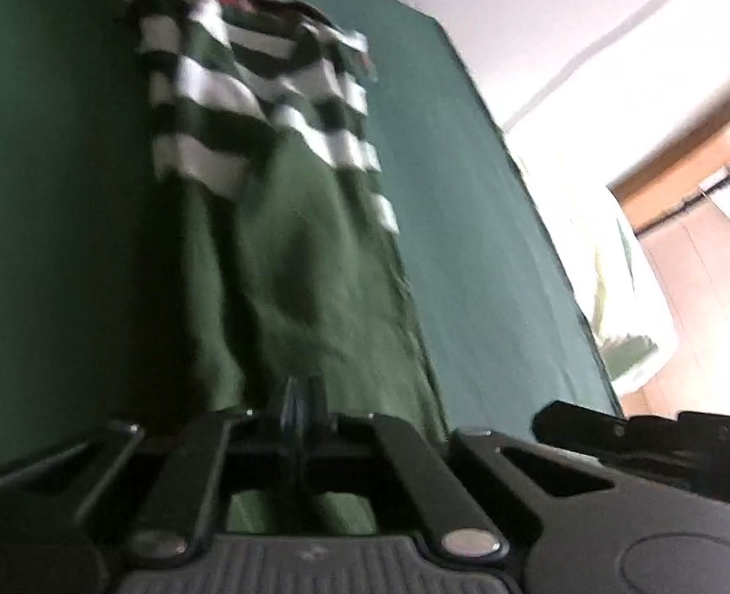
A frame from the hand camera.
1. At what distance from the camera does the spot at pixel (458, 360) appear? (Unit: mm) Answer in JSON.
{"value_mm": 377}
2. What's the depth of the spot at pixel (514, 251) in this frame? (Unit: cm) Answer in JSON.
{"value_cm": 51.0}
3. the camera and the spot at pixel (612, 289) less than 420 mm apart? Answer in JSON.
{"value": false}
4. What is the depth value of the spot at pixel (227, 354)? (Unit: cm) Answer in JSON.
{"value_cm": 24.3}
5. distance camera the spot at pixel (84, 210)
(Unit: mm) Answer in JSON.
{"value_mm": 243}
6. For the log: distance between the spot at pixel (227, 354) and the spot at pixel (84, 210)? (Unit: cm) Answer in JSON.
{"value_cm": 10.5}
